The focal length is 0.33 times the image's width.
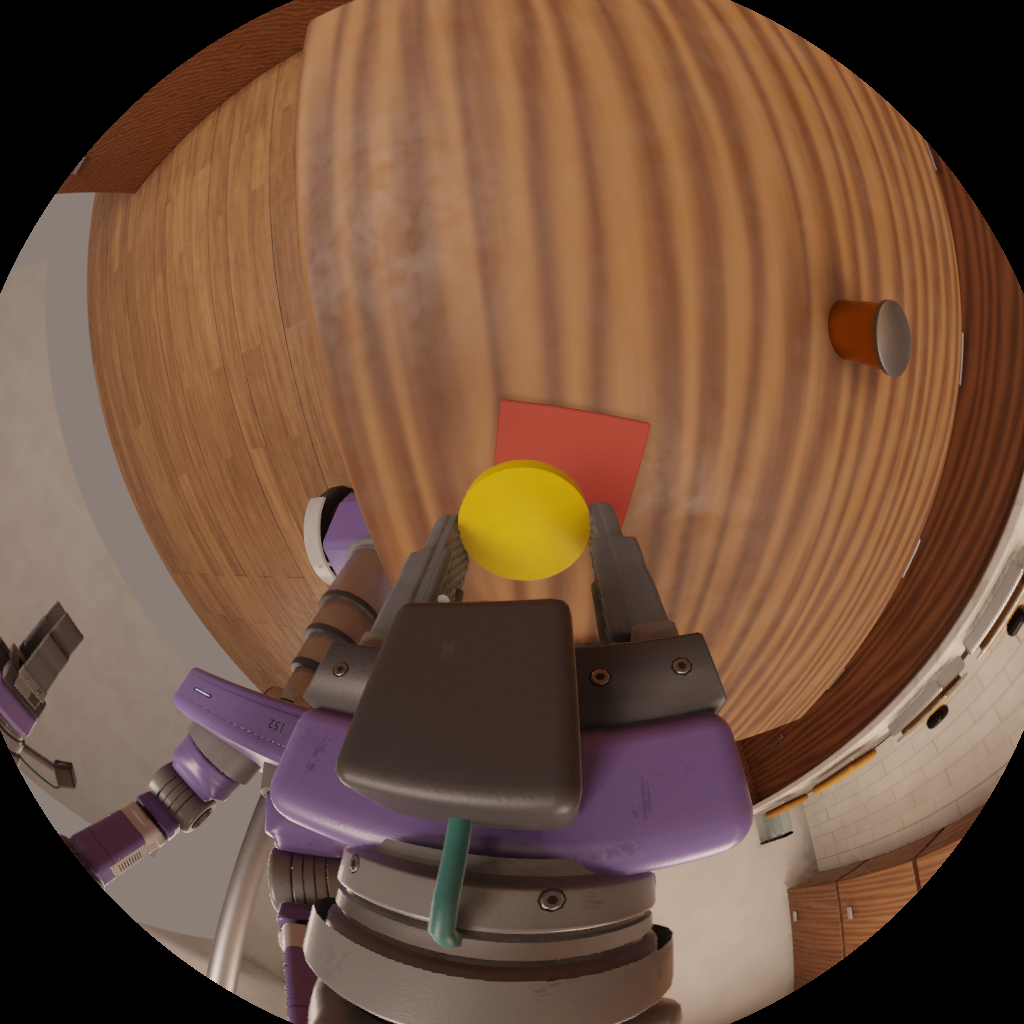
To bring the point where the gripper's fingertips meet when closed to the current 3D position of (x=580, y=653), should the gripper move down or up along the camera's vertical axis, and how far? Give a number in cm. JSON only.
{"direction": "down", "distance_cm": 2.0}

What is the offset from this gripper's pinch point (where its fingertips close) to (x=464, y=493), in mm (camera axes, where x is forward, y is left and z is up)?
(107, 44, 25)

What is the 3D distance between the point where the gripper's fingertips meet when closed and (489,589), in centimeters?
17.1

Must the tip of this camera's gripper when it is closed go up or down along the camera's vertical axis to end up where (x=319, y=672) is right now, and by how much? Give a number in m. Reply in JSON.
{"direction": "down", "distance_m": 0.030}

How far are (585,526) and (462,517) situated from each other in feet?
0.181

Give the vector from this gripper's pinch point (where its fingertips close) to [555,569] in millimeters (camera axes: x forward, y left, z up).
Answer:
(3, -15, -18)

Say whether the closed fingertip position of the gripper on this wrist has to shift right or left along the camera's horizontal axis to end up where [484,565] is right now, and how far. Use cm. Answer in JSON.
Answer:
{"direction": "left", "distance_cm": 2.0}

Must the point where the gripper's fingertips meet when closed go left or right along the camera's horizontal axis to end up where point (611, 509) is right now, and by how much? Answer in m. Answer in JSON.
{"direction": "right", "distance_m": 0.036}

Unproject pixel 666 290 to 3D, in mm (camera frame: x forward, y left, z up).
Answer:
(177, -105, 151)

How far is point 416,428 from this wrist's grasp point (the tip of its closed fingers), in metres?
0.136

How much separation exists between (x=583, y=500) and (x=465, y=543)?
58mm

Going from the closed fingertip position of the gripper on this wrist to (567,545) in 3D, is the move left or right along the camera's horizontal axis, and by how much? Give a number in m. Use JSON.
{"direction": "right", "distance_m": 0.019}

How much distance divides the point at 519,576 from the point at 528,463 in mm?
58

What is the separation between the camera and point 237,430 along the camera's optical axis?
3.557ft

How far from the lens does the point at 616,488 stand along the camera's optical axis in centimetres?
24.8

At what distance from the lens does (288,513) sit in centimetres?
127.2

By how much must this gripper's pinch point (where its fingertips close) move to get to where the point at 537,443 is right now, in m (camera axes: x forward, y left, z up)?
(0.078, -0.012, 0.059)

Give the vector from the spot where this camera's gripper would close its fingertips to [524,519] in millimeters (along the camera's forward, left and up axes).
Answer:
(-10, 1, 7)

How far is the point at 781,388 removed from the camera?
19.7 centimetres

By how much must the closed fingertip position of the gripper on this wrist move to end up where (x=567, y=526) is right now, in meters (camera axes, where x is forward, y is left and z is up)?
(-0.010, -0.018, 0.004)
